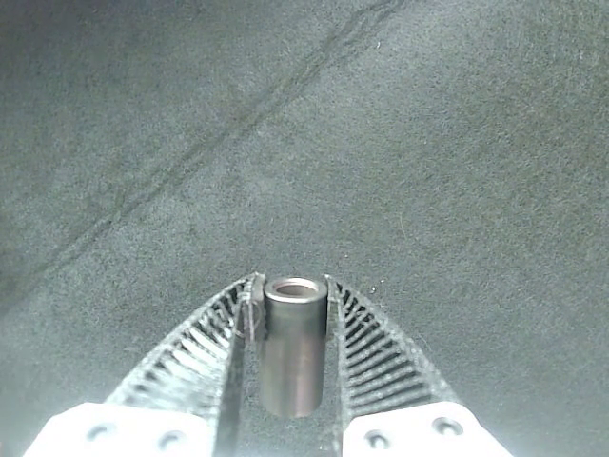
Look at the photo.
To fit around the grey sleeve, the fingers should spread 0.020 m.
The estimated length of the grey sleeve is 0.040 m.
